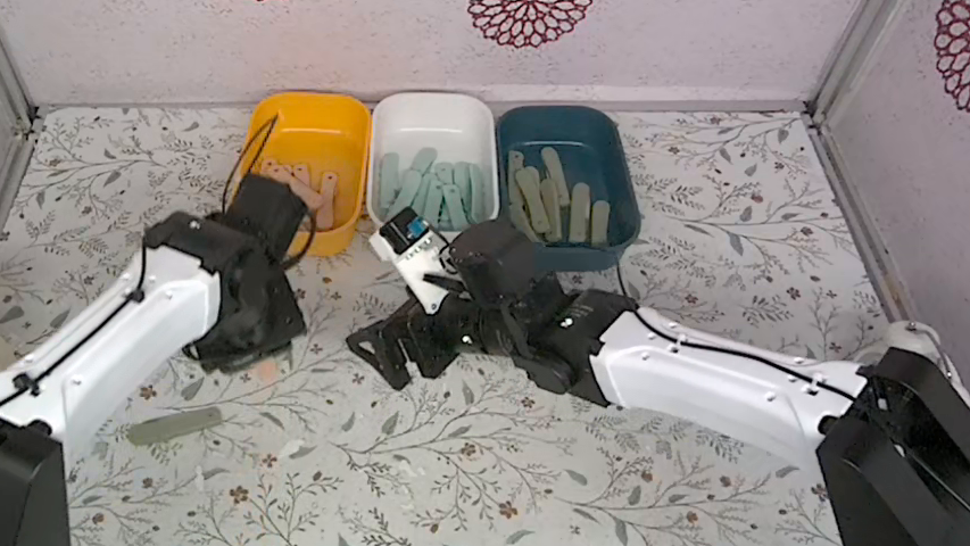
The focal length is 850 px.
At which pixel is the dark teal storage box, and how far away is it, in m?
(591, 142), 1.163 m
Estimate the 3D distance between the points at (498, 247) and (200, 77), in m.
0.706
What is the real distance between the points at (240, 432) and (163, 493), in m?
0.099
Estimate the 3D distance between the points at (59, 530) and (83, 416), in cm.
6.2
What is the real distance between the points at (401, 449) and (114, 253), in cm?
44.6
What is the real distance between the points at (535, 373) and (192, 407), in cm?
44.6
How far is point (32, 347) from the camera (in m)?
0.995
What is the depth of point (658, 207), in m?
1.129
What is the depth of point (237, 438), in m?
0.921
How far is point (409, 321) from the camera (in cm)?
75.4
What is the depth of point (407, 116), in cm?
116.7
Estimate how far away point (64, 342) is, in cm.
51.7
